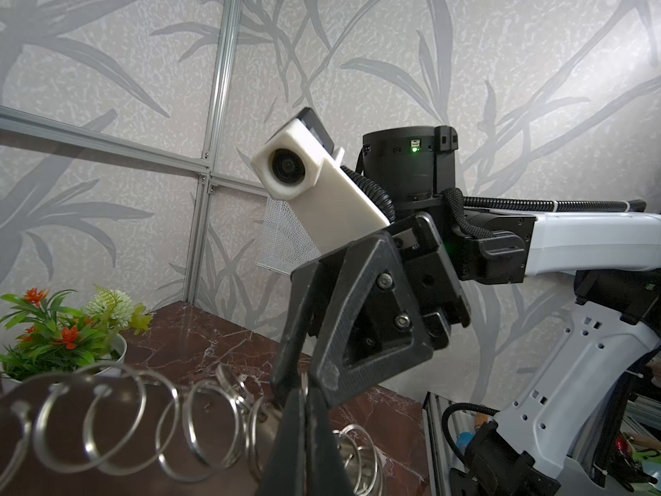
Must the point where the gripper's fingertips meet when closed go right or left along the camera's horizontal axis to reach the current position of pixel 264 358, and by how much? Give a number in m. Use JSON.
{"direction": "left", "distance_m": 0.151}

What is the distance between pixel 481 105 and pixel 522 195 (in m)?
0.202

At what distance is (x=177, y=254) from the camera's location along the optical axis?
78.3 cm

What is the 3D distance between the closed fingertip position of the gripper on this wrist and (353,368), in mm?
29

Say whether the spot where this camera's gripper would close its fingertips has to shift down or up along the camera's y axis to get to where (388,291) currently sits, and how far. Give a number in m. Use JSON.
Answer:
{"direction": "up", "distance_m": 0.030}

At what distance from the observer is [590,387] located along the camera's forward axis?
0.350m

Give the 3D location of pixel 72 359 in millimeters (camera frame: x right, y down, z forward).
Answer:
(-315, 127, 311)

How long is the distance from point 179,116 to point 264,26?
0.325m

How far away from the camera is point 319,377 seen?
10.1 centimetres

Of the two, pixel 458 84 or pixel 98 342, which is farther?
pixel 458 84

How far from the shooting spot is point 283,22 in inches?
28.37

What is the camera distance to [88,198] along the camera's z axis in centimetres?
51.2

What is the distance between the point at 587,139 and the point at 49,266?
1.068m

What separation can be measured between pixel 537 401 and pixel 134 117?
830mm

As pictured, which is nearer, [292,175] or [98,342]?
[292,175]

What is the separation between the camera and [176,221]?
2.455ft

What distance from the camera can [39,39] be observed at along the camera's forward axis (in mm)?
389

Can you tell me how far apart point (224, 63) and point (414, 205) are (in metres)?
0.777

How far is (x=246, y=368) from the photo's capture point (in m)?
0.602

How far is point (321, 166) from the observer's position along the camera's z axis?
0.509 feet

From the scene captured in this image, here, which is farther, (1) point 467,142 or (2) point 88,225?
(1) point 467,142

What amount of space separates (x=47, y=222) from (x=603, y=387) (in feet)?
2.794

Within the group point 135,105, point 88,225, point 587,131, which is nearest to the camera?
point 88,225

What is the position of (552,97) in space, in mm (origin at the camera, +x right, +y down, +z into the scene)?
(446, -285, 608)

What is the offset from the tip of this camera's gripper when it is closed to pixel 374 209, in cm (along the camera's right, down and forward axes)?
(3.4, -7.1, 7.0)

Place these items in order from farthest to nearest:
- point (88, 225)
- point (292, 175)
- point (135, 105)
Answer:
point (135, 105) > point (88, 225) > point (292, 175)

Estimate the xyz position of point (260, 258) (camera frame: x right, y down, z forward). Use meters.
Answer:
(-0.184, 0.024, 0.700)
